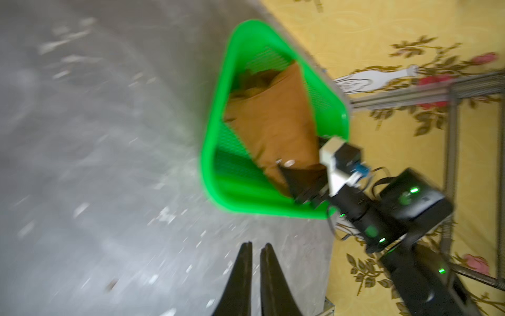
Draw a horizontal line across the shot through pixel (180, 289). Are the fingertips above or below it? The fingertips appear above pixel (180, 289) in the shot.
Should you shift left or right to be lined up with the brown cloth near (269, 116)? Going by the photo, right.
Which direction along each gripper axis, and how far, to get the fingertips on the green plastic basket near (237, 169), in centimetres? You'd move 3.2cm left, 10.0cm down and 24.4cm forward.
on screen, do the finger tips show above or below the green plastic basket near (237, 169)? The finger tips appear below the green plastic basket near (237, 169) in the picture.
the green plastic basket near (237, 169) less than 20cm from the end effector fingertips No.
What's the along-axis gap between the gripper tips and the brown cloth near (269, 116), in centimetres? 21.4cm forward.
